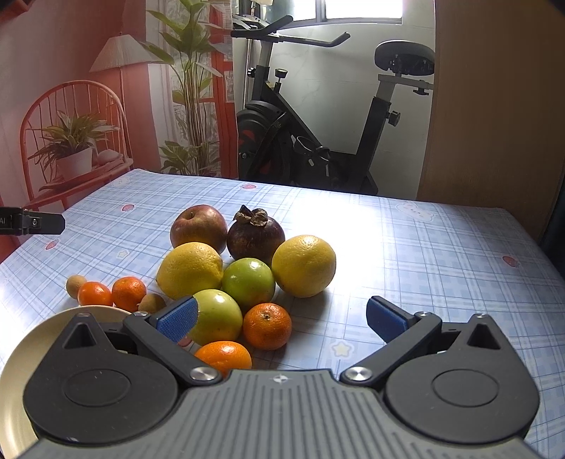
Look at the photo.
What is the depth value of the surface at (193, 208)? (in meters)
Looks like 0.277 meters.
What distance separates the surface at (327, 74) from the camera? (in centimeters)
Close to 111.4 centimeters.
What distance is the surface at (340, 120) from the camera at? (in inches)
It's 46.9 inches away.
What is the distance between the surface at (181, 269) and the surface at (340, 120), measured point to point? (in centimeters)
That's roughly 119.1 centimeters.
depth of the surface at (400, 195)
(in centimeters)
Roughly 115.2 centimeters.
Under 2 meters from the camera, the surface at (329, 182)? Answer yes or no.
Yes
